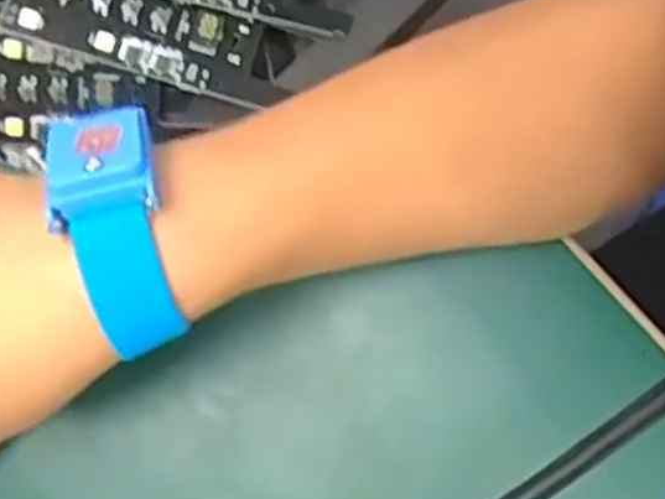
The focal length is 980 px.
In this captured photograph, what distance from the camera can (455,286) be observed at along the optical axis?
35.9cm

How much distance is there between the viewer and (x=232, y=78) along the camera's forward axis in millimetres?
343

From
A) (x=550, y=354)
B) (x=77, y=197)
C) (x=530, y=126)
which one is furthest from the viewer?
(x=550, y=354)

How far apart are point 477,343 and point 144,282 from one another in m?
0.142

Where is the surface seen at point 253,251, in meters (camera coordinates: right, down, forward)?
(-0.021, 0.000, 0.273)

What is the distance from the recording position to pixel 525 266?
1.163ft

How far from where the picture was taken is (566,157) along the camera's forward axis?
0.314 m

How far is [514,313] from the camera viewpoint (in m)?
0.358

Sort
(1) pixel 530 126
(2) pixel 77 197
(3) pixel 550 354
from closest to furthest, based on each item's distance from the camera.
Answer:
(2) pixel 77 197 → (1) pixel 530 126 → (3) pixel 550 354

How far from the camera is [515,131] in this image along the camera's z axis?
307mm

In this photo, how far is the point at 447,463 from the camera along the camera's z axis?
0.362 meters

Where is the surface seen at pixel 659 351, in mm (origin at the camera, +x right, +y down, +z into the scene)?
(118, 36, 348)

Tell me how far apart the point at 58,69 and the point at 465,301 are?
166 mm

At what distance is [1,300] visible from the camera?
10.34 inches

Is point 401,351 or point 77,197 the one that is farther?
point 401,351

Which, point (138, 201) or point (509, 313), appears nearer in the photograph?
point (138, 201)

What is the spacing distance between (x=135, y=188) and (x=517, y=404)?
0.557 feet

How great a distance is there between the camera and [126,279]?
265 mm

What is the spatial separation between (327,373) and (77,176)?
137 millimetres

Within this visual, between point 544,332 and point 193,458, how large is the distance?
133 millimetres

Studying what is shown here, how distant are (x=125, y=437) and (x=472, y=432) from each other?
123mm

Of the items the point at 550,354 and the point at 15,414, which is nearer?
the point at 15,414

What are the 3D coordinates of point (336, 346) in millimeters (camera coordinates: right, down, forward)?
(2, 34, 364)
